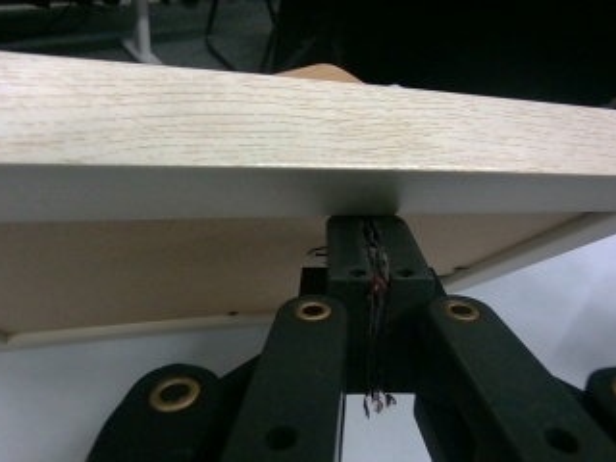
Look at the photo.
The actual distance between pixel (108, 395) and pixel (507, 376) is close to 8.3 inches.
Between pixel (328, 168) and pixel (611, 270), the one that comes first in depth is pixel (328, 168).
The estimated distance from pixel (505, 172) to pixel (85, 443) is 8.3 inches.
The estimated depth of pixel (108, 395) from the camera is 8.3 inches.
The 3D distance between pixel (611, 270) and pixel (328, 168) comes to 15.4 inches.
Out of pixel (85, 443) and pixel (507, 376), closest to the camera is pixel (507, 376).
